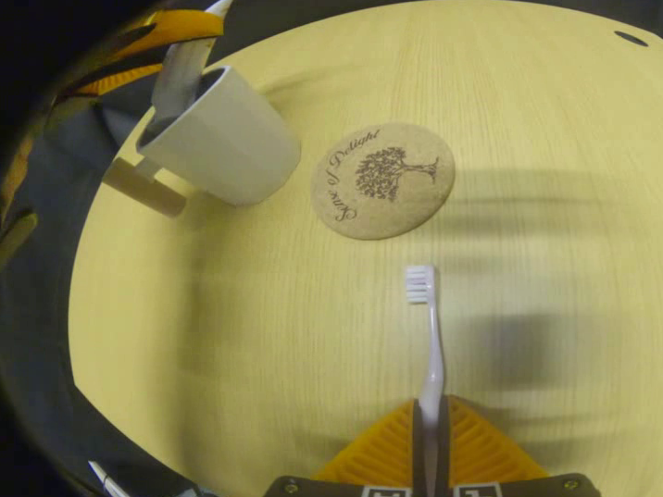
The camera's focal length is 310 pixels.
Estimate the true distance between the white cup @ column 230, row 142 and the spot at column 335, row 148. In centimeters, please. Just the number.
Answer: 8.4
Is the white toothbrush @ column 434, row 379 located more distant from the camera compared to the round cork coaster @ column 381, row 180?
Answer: No.
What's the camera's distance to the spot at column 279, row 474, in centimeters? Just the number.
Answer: 16.9
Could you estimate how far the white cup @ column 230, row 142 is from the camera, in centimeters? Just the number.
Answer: 18.8
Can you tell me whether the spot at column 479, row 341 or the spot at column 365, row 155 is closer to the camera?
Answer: spot at column 479, row 341
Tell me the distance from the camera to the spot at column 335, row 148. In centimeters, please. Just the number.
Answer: 23.2
